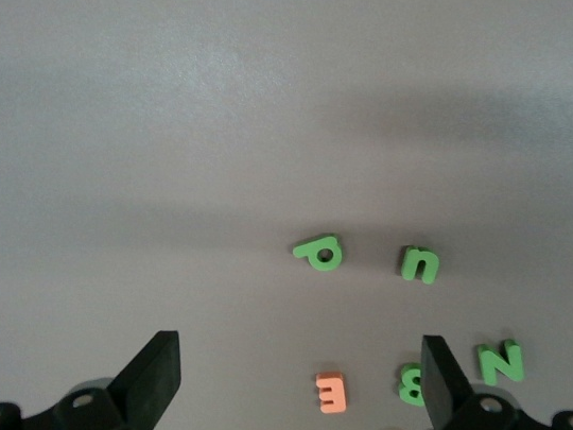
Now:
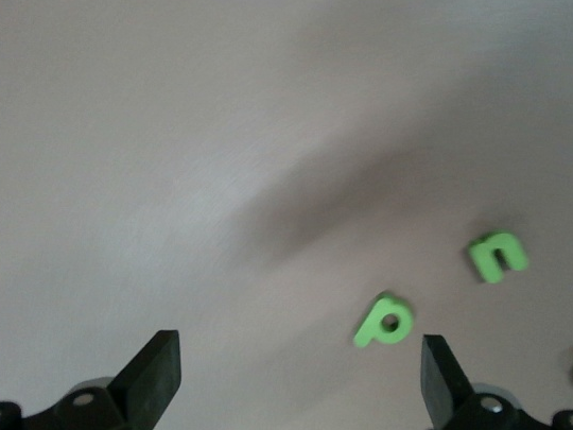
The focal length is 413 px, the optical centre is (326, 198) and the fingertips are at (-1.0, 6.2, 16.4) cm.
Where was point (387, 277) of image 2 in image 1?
[345, 226]
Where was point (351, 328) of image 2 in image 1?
[296, 241]
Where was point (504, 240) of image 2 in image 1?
[432, 259]
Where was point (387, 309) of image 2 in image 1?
[330, 245]
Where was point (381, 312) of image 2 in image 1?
[324, 244]
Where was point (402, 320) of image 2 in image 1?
[333, 259]
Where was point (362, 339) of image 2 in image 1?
[299, 252]
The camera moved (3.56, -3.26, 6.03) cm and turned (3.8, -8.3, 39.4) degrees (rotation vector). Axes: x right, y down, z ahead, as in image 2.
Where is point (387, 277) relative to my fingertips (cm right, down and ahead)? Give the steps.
Same point in image 1: (345, 226)
Lens distortion: small
Corrected for the turn = (345, 226) rotated by (-3.8, 8.3, -39.4) degrees = (425, 213)
Parallax in y = 213 - 277 = -64 px
Pixels from centre = 213 - 198 = 15 px
Depth = (focal length * move down - pixels from centre * move ahead) / parallax = (413 * (-3.26) - 15 * 6.03) / (-64) = (-1346.38 - 90.45) / (-64) = -1436.83 / (-64) = 22.5 cm
Right of the camera = (x - centre x) * depth / focal length = (387 - 326) * 22.5 / 413 = 3.3 cm
Down from the camera = (y - centre y) * depth / focal length = (277 - 198) * 22.5 / 413 = 4.3 cm
From the fingertips = (right, down, depth) - fingertips = (3.3, 4.3, 22.5) - (-1.0, 6.2, 16.4) = (4.3, -1.9, 6.1) cm
Would the fingertips close on that exact spot? no
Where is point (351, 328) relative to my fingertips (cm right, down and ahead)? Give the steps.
Same point in image 1: (296, 241)
Lens distortion: small
Corrected for the turn = (296, 241) rotated by (-3.8, 8.3, -39.4) degrees = (395, 257)
Parallax in y = 257 - 328 = -71 px
Pixels from centre = 257 - 198 = 59 px
Depth = (focal length * move down - pixels from centre * move ahead) / parallax = (413 * (-3.26) - 59 * 6.03) / (-71) = (-1346.38 - 355.77) / (-71) = -1702.15 / (-71) = 24.0 cm
Right of the camera = (x - centre x) * depth / focal length = (351 - 326) * 24.0 / 413 = 1.5 cm
Down from the camera = (y - centre y) * depth / focal length = (328 - 198) * 24.0 / 413 = 7.6 cm
From the fingertips = (right, down, depth) - fingertips = (1.5, 7.6, 24.0) - (-1.0, 6.2, 16.4) = (2.5, 1.4, 7.6) cm
Would the fingertips close on that exact spot? no
